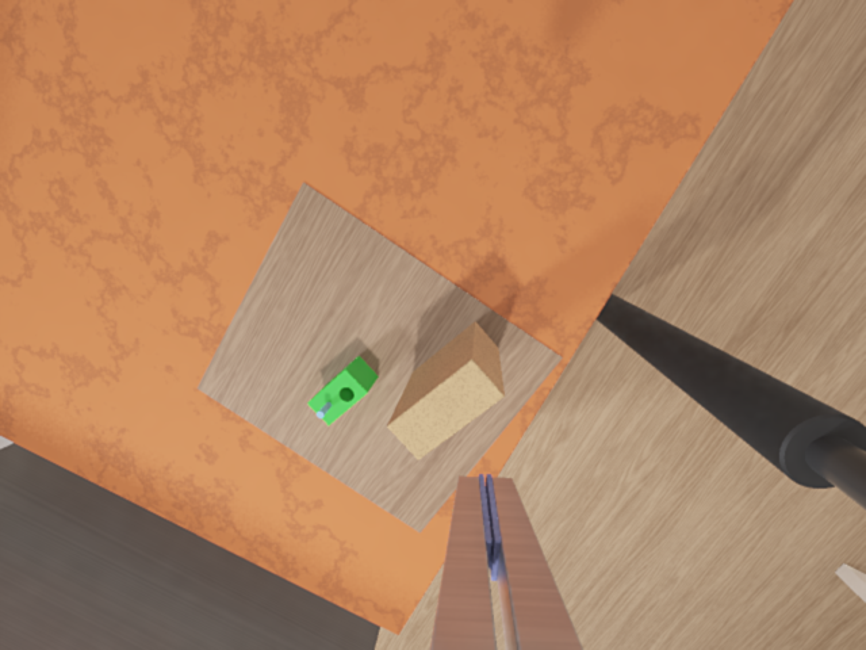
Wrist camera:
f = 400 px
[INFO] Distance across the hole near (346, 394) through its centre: 1.8 centimetres
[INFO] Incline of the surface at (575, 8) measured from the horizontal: 0 degrees
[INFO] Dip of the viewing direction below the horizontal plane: 75 degrees
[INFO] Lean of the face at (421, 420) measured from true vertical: 90 degrees
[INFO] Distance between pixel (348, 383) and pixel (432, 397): 13.9 centimetres
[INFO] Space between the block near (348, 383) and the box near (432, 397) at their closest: 4.3 centimetres
